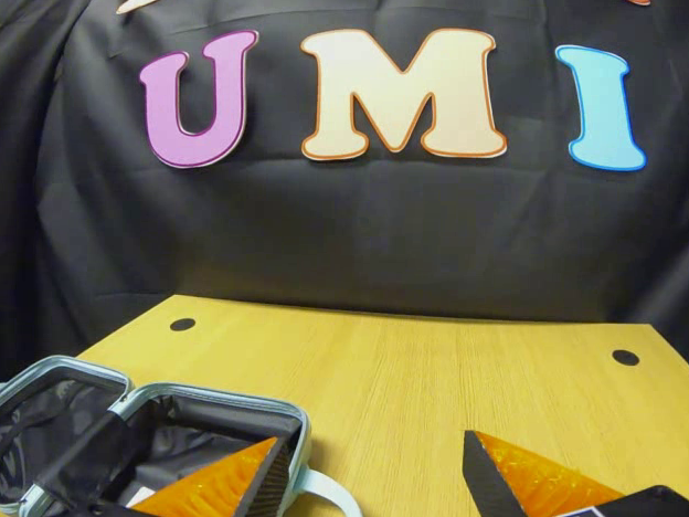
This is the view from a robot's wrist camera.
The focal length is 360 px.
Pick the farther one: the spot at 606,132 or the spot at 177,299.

the spot at 177,299

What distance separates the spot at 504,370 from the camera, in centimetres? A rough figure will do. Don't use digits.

forty-eight centimetres

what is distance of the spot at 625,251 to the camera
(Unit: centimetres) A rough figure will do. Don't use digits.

fifty-five centimetres

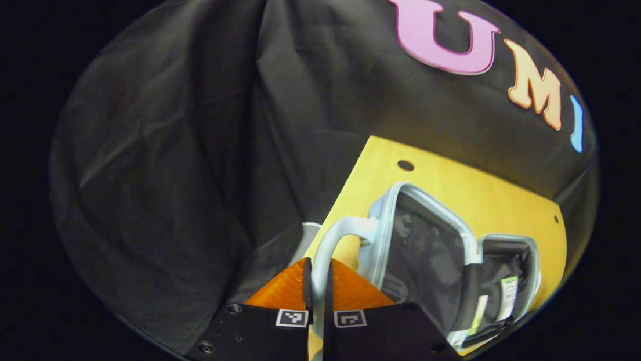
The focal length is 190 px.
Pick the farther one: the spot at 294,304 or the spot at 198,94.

the spot at 198,94

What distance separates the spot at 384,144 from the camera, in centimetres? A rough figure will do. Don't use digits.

sixty-two centimetres

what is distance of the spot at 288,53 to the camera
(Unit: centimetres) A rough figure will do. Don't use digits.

forty-six centimetres

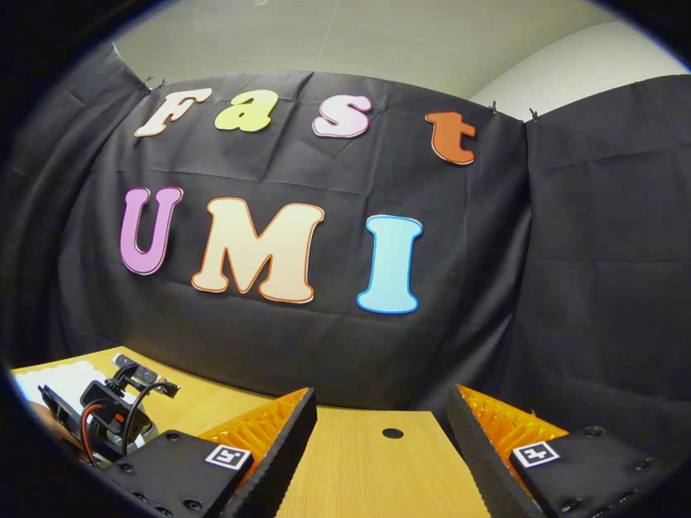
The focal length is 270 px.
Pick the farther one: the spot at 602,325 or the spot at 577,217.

the spot at 577,217

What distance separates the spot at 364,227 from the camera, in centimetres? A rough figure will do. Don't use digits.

seventy-four centimetres

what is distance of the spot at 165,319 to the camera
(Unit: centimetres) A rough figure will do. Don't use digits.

sixty-five centimetres

